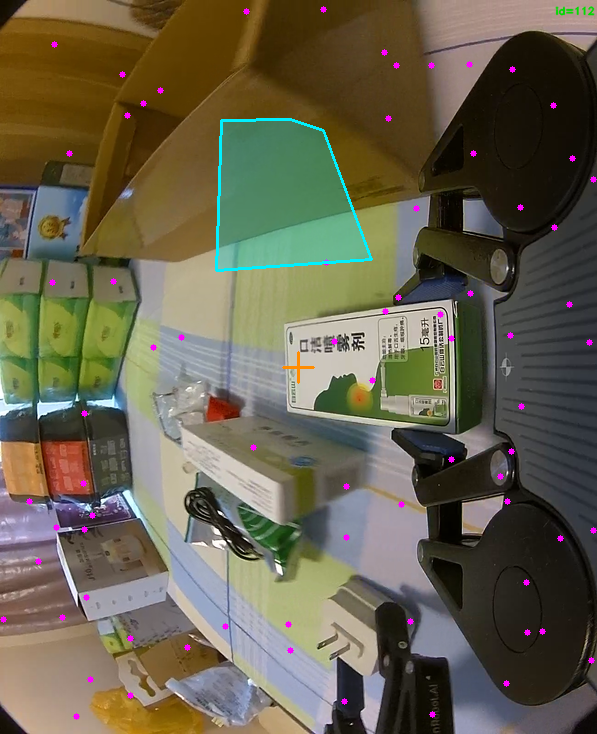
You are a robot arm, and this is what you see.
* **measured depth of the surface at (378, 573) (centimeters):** 20.2
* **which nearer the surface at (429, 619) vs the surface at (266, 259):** surface at (429, 619)
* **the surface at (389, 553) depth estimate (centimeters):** 19.7
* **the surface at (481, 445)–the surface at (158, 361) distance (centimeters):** 41.9
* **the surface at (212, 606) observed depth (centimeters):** 39.0
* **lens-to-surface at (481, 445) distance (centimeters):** 14.5
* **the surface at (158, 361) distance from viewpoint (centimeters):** 43.9
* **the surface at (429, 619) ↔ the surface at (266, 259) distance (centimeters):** 29.8
